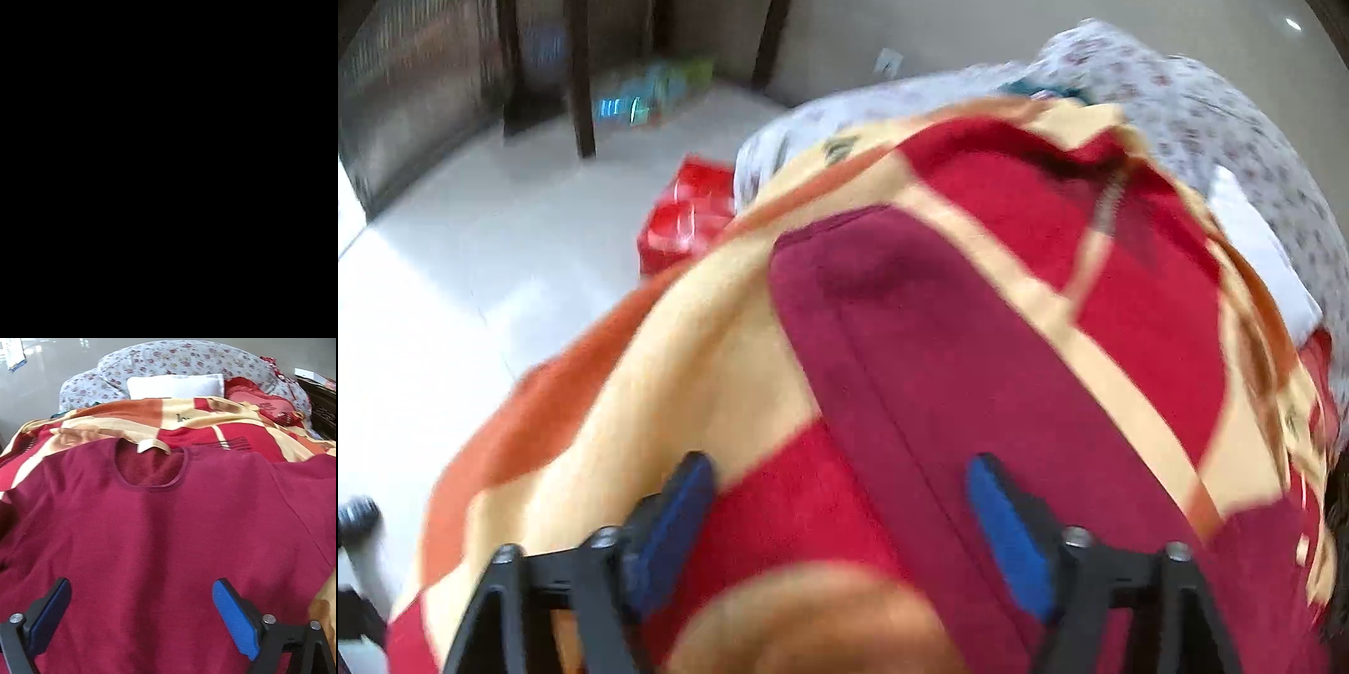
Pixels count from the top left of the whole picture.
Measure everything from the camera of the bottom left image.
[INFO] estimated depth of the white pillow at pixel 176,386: 647 millimetres.
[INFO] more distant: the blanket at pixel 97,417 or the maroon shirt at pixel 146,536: The blanket.
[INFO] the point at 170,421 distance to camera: 436 millimetres.
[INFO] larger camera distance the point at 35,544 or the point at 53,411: The point at 53,411.
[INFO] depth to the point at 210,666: 96 millimetres.
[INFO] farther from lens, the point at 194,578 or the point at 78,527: The point at 78,527.
